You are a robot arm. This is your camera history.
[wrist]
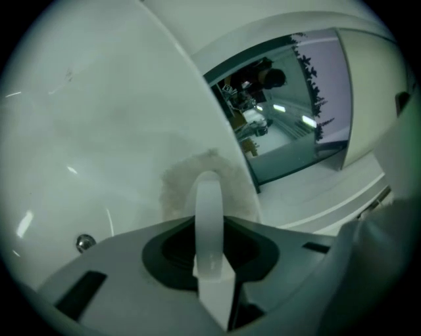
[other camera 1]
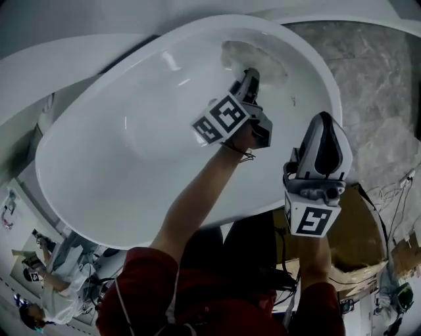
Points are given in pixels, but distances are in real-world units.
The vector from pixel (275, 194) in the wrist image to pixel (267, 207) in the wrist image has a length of 12 centimeters.
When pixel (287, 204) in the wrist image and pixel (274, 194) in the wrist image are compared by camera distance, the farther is pixel (274, 194) in the wrist image.
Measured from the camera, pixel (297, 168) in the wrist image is 64 centimeters away.
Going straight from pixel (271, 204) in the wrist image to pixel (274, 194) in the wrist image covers 8 centimeters.
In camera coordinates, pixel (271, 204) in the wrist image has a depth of 61 centimeters.
